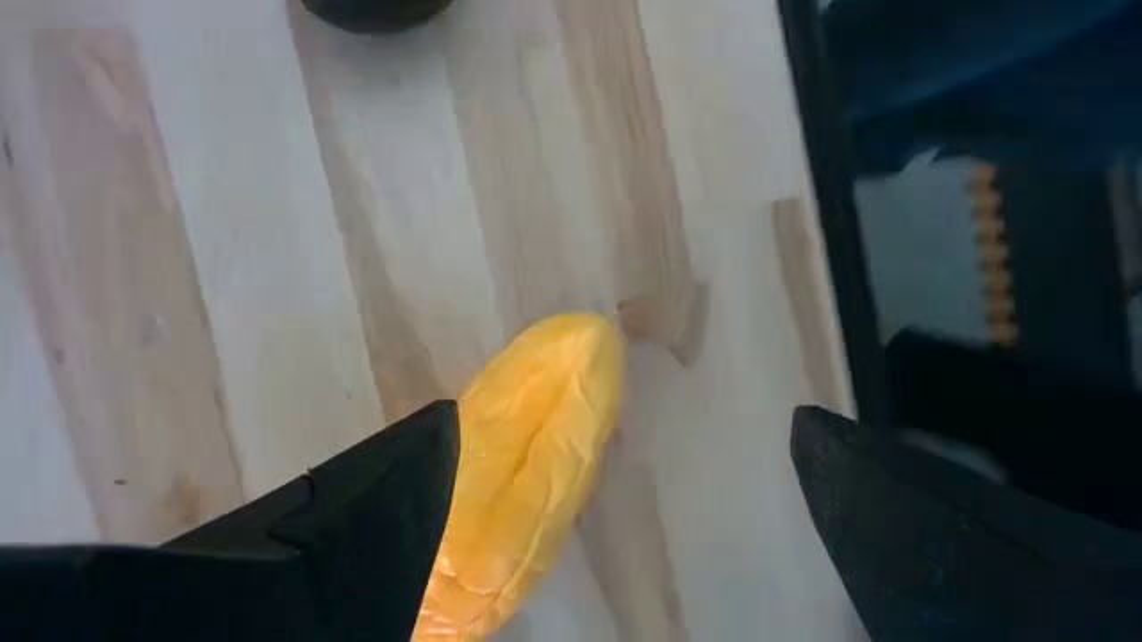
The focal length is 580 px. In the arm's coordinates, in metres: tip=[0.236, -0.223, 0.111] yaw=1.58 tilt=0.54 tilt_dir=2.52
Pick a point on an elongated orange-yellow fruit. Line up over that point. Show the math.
Elongated orange-yellow fruit: pixel (521, 468)
Where the gripper would land: (549, 409)
Gap right in the image ≈ -0.007 m
Gap up in the image ≈ -0.016 m
Image right, in the arm's axes = (cos(yaw), sin(yaw)) = (cos(1.58), sin(1.58)) = (-0.009, 1.000)
Image up, in the arm's axes = (-sin(yaw), cos(yaw)) = (-1.000, -0.009)
Move = gap right × image right + gap up × image up = -0.007 × (-0.009, 1.000) + (-0.016) × (-1.000, -0.009) = (0.016, -0.007) m
New position = tip + move = (0.236, -0.223) + (0.016, -0.007) = (0.252, -0.230) m
Distance to move = √(0.016² + (-0.007)²) = 0.017 m
Lined up before moving (within 0.02 m)? 0.017 < 0.02, so yes
